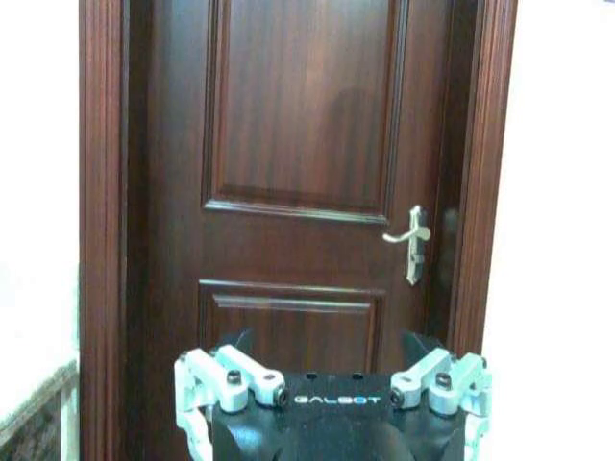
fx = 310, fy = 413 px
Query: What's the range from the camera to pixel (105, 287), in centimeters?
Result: 59.9
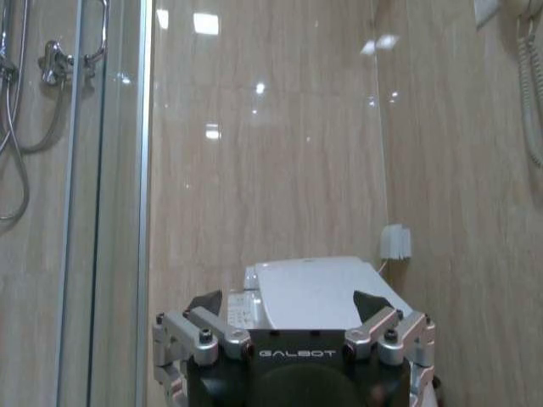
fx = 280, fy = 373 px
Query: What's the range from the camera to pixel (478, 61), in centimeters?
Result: 86.7
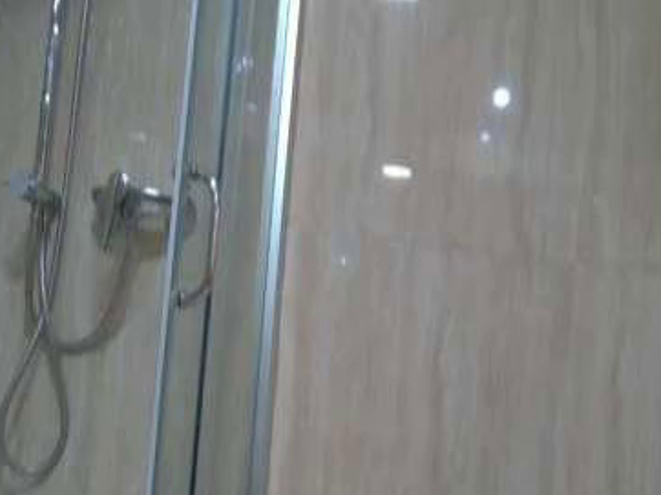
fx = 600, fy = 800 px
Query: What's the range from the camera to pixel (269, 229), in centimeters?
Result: 134.7
